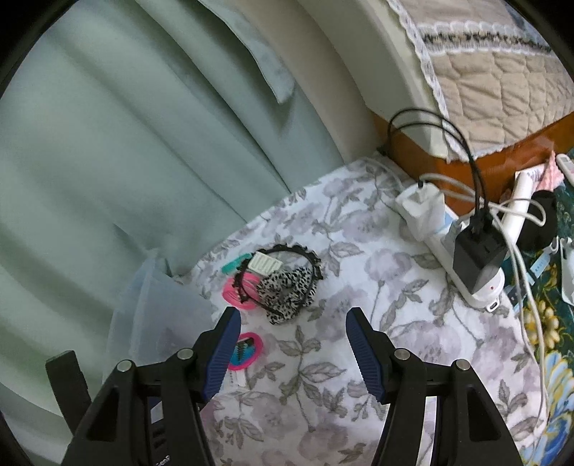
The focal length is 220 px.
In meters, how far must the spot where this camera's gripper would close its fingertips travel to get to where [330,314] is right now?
0.161

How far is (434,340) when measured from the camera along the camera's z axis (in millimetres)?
185

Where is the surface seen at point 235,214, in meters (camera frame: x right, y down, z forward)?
(-0.121, -0.081, 0.464)

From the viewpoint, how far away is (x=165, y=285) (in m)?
0.336

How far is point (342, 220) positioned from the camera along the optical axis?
34.7cm

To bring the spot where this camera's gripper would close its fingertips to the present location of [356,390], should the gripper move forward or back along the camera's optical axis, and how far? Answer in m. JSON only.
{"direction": "forward", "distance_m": 0.075}

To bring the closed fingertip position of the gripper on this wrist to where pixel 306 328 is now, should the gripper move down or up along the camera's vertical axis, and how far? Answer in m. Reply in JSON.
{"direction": "down", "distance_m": 0.067}

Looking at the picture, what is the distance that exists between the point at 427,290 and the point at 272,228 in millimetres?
312

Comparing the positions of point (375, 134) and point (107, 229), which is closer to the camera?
point (375, 134)

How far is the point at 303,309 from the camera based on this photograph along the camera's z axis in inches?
11.95

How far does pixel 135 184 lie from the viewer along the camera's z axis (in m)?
0.329

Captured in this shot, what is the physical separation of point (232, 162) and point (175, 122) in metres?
0.126

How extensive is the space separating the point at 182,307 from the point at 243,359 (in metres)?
0.153

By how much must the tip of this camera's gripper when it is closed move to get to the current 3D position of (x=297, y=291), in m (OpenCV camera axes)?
(0.008, 0.017, 0.168)

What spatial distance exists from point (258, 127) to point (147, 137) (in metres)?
0.212

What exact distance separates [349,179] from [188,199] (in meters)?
0.322

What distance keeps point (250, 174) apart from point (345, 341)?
12.35 inches

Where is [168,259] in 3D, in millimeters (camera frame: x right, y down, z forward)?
(-339, 21, 543)

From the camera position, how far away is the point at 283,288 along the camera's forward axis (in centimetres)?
30.8

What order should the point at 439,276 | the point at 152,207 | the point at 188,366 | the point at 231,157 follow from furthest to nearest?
the point at 152,207
the point at 231,157
the point at 439,276
the point at 188,366

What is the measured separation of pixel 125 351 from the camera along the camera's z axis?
0.342 m

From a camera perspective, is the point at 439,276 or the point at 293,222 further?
the point at 293,222

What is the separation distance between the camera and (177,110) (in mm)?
242

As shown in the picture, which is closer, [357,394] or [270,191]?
[357,394]

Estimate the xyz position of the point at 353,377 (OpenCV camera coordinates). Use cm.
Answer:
(7.1, 14.3, 21.5)

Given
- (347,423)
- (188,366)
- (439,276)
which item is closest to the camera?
(188,366)

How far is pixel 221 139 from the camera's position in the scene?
306mm
